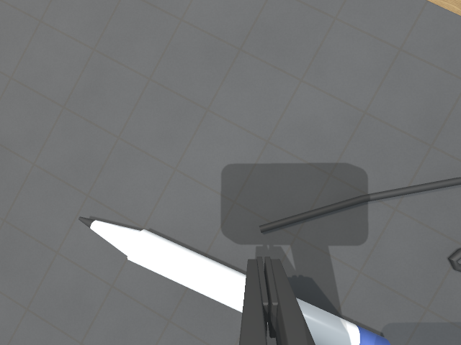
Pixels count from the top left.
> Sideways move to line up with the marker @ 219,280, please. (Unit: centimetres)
1.6 centimetres to the left.
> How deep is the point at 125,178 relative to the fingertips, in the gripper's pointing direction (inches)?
1.7 inches.
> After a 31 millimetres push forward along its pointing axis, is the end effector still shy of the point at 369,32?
Yes.
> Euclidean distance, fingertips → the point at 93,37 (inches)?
5.3 inches.
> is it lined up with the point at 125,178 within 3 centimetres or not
No.
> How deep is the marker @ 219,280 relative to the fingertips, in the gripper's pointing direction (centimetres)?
0.8 centimetres.
